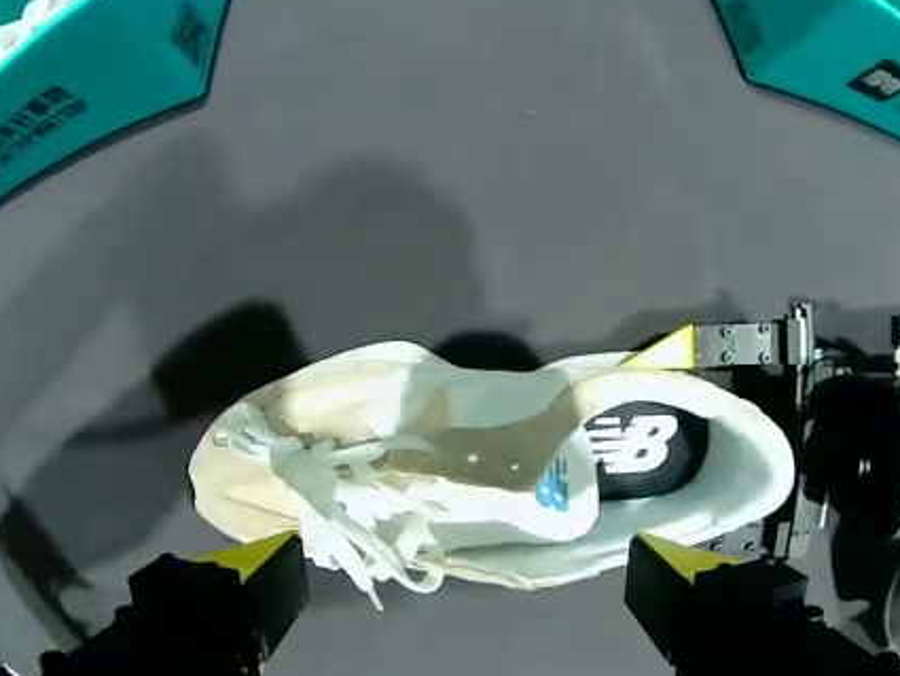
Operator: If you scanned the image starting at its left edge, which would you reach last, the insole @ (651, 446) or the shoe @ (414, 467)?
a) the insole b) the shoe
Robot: a) the insole
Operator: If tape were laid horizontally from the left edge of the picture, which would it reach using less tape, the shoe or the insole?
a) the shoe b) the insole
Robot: a) the shoe
